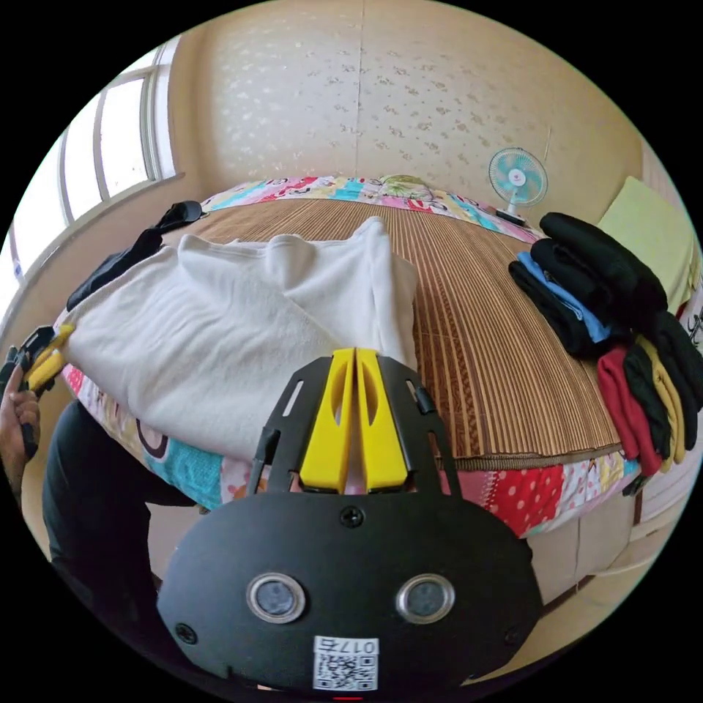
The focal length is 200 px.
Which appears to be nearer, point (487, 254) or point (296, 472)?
point (296, 472)

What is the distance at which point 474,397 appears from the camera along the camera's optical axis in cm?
18.0

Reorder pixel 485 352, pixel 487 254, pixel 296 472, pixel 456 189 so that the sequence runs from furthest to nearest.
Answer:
pixel 456 189, pixel 487 254, pixel 485 352, pixel 296 472

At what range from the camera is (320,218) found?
498 millimetres

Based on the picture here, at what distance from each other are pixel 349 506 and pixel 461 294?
1.116ft

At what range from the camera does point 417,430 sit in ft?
0.24

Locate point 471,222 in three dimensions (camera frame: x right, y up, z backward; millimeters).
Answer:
(497, 560, -647)

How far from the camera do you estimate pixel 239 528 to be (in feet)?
0.12

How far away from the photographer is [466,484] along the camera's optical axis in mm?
132

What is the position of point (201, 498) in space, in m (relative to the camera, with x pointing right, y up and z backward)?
(-0.140, -0.131, -0.134)

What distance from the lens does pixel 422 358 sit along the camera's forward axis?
0.21 metres

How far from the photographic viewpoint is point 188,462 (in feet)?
0.46

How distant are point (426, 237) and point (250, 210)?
0.64 meters

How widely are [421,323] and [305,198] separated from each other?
80.2 cm

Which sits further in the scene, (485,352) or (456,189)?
(456,189)

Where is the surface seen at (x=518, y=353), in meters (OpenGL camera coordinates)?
(0.226, 0.007, -0.224)

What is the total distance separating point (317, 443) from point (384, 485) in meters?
0.03

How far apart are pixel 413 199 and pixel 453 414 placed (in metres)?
1.05

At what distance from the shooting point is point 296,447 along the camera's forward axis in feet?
0.22

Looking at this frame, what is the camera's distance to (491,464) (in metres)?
0.14

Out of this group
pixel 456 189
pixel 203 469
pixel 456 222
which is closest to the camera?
pixel 203 469

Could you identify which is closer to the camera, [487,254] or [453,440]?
[453,440]

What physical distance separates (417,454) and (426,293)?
0.903 feet
